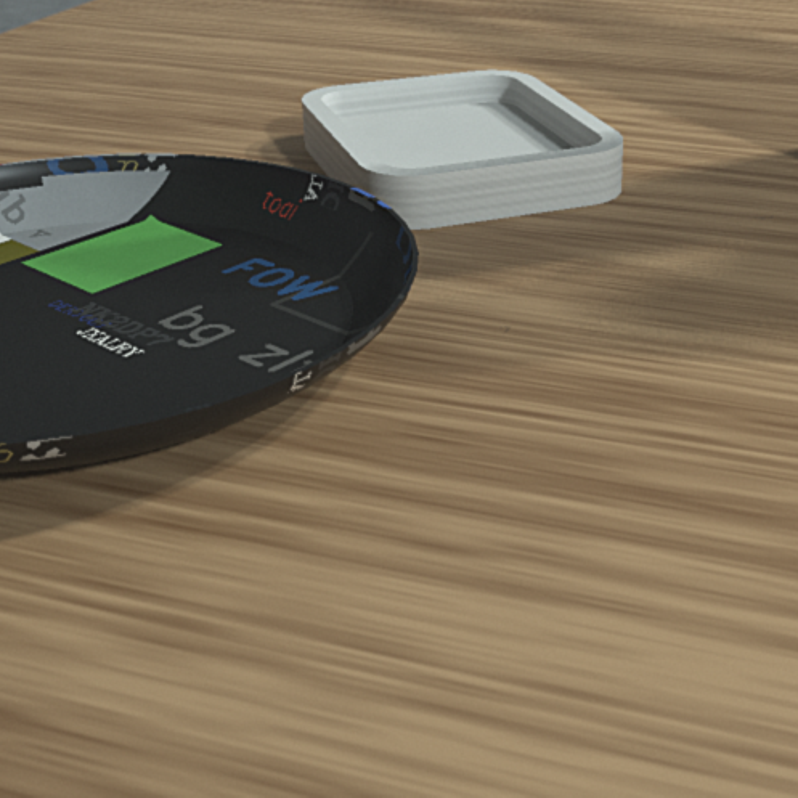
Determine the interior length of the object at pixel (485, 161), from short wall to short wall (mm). 71
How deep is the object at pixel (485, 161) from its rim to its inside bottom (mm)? 8
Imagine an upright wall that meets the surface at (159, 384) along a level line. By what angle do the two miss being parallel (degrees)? 90
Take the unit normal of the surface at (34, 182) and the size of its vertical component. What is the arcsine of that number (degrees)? 41
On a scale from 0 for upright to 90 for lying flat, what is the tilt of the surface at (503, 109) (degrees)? 88
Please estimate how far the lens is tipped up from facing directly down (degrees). 62
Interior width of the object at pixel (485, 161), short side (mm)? 57
